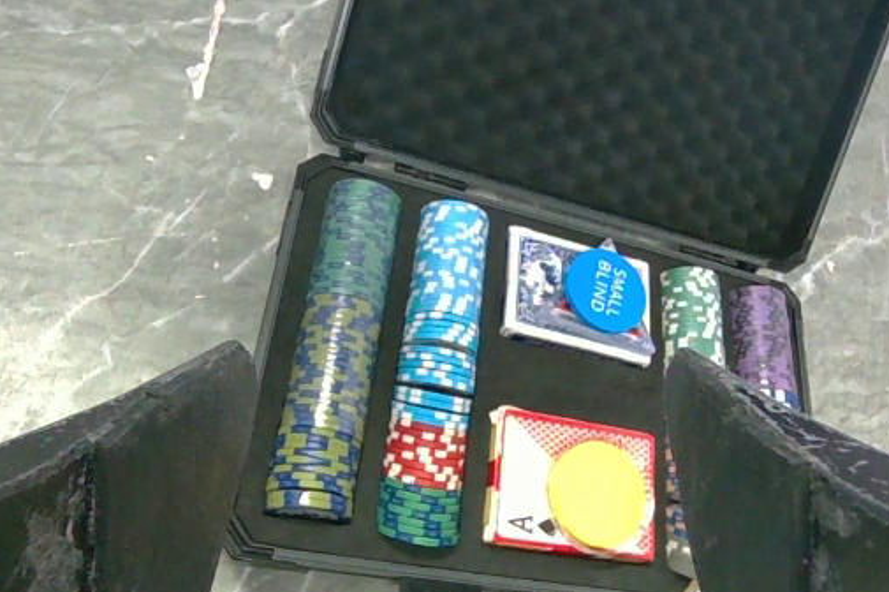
Q1. Do you know how far the fingertips are from the briefcase at column 608, row 36 (meters)?
A1. 0.356 m

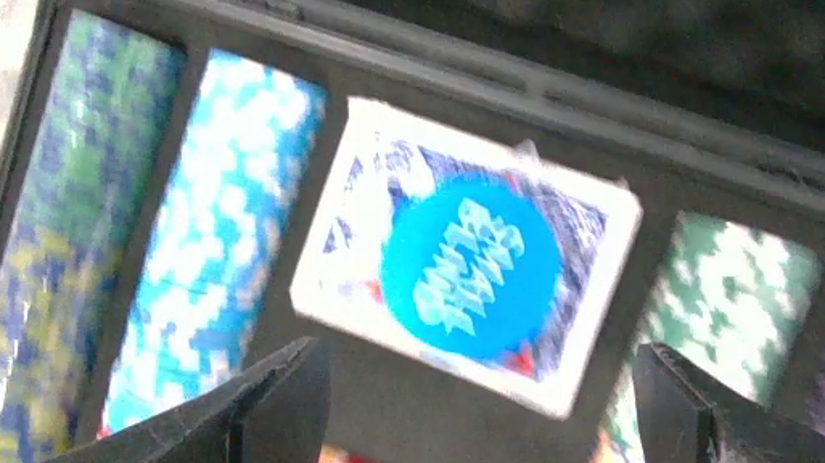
Q2. Do you know how far the fingertips are from the blue disc at column 467, row 267 (meters)?
A2. 0.044 m

